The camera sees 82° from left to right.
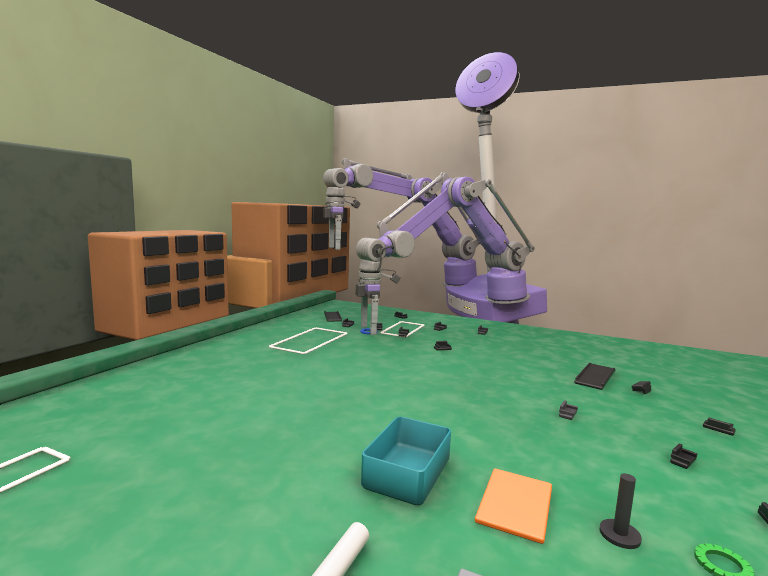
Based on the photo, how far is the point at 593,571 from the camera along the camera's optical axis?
0.469 metres

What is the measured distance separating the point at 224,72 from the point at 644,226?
1.918m

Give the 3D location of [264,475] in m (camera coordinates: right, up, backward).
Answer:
(-0.166, -0.260, -0.615)

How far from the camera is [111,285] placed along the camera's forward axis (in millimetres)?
1191

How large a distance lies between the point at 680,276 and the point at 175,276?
6.659 feet

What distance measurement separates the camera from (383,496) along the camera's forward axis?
0.580m

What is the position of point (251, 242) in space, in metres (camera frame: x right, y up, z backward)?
(-0.483, 0.166, -1.619)

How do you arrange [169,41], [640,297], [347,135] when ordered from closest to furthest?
[169,41] → [640,297] → [347,135]

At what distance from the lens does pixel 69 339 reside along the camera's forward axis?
1.258 m

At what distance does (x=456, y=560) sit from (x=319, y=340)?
2.733 feet

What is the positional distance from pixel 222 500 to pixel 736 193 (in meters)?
2.201

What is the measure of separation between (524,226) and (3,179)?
1977 mm

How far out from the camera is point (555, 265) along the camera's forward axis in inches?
85.53

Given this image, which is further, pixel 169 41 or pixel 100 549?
pixel 169 41

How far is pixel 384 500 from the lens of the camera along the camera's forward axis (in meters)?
0.572

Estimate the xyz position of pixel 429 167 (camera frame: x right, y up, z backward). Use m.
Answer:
(0.242, 0.642, -2.366)

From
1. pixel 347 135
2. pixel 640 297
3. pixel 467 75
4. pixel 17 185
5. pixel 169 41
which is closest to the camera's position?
pixel 17 185

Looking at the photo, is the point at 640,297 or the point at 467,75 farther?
the point at 640,297

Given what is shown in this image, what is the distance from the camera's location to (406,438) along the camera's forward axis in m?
0.698

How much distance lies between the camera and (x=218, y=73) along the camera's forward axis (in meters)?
1.762

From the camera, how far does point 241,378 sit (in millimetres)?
958

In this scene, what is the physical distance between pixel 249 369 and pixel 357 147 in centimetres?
181.0

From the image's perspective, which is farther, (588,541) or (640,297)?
(640,297)
